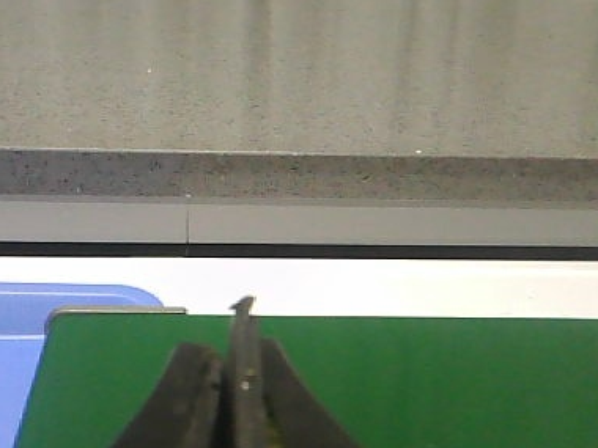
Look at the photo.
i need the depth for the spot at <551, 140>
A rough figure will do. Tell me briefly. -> Around 62 cm.
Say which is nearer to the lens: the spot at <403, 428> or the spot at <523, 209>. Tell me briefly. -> Should be the spot at <403, 428>.
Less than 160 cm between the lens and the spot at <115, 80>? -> yes
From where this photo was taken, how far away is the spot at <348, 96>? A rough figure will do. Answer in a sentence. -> It's about 70 cm away.
